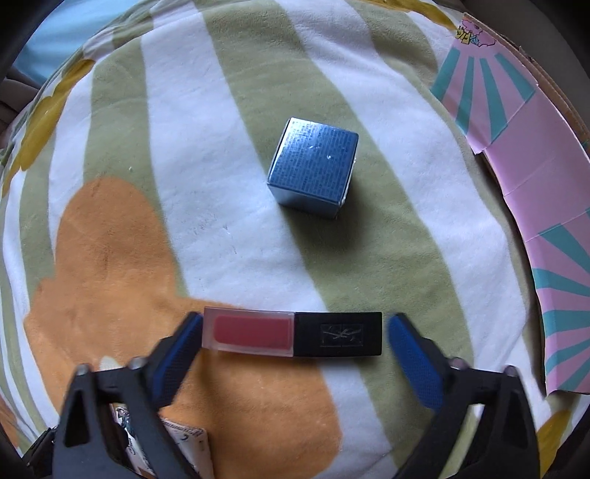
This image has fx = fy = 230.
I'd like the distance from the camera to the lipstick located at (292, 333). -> roughly 9.4cm
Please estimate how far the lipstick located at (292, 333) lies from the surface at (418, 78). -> roughly 23.0cm
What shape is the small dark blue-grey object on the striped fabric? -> It is a box shaped roughly like a cube.
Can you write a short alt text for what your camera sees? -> A robot gripper hovers over cosmetics and small boxes scattered on a striped, flower-patterned cloth.
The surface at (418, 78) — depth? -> roughly 13.8cm
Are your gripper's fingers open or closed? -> They are open, with one on each side of the view.
